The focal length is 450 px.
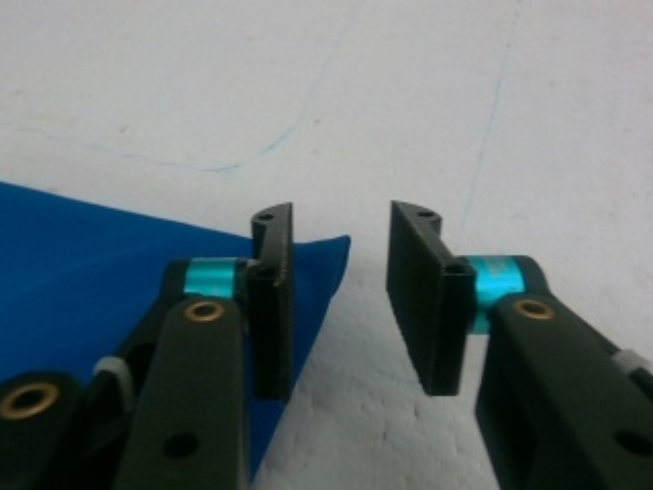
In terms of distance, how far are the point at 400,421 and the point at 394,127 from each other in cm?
10.6

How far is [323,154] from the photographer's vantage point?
0.168m

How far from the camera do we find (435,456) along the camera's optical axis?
11.1cm

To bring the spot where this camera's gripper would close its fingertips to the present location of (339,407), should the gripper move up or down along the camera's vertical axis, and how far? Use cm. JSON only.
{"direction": "down", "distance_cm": 3.7}

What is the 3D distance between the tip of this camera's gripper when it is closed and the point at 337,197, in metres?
0.050

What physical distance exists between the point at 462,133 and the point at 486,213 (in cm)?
3.6

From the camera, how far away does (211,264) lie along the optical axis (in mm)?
83

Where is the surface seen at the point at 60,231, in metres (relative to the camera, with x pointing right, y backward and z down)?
(-0.098, -0.157, -0.005)

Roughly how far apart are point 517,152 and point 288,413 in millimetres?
116

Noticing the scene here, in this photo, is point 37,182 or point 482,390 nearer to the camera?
point 482,390

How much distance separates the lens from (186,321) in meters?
0.066

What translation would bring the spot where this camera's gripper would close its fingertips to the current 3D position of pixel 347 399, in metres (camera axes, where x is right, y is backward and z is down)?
(0.004, -0.008, 0.035)

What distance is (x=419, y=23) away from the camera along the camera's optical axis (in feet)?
0.664

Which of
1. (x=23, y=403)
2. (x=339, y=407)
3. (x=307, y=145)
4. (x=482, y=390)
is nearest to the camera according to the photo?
(x=23, y=403)

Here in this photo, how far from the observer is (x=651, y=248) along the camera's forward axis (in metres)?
0.134

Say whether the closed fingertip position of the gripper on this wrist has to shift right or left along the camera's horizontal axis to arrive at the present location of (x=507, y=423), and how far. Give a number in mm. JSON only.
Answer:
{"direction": "right", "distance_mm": 26}

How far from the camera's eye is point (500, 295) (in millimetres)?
82

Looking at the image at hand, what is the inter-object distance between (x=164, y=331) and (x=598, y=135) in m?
0.159

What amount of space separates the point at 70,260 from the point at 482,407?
13.9cm

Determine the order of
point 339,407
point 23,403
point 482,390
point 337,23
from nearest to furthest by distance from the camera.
1. point 23,403
2. point 482,390
3. point 339,407
4. point 337,23

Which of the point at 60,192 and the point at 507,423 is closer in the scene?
the point at 507,423

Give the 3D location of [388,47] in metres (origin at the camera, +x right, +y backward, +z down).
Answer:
(0.027, -0.196, -0.086)

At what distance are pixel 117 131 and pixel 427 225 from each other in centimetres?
15.2

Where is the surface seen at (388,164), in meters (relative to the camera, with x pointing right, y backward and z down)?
(0.022, -0.162, -0.029)

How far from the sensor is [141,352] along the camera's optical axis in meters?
0.065

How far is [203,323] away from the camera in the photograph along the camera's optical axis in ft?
0.215
